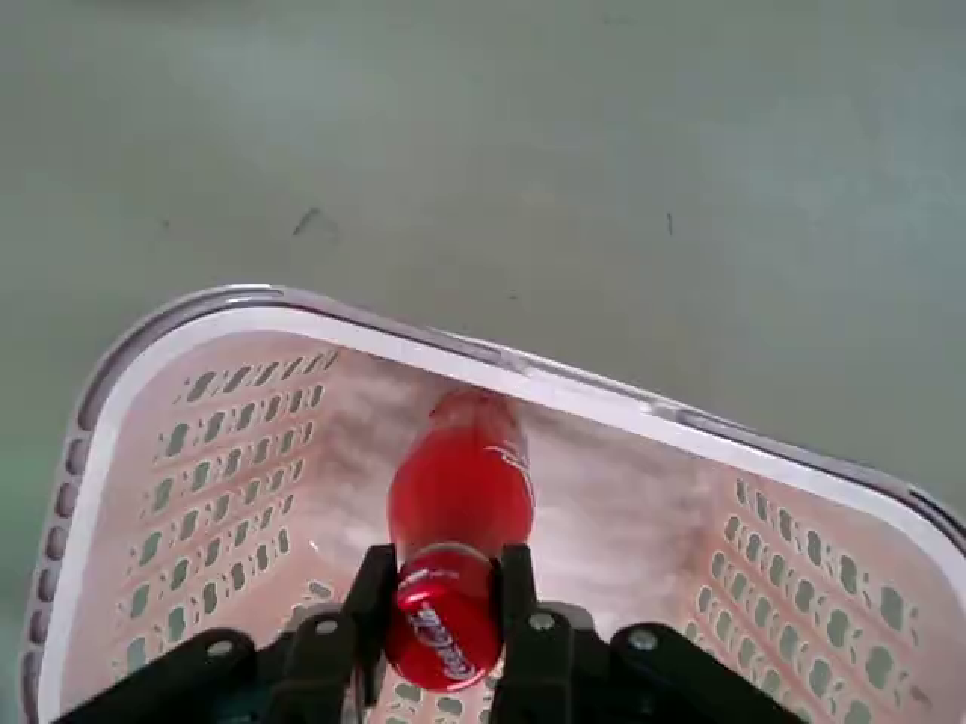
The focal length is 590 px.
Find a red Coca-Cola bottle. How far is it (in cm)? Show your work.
Location: (461, 496)
Opposite edges: (392, 538), (524, 540)
Apparent size = sqrt((524 - 392)^2 + (540 - 538)^2) = 132 px
Physical size ≈ 4.0 cm
Distance = focal length * physical size / apparent size = 590 * 4.0 / 132 = 17.9 cm
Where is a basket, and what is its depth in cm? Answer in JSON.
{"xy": [243, 430], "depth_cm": 26.2}
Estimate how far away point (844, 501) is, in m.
0.174
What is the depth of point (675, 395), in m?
0.336
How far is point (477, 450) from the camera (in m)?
0.197
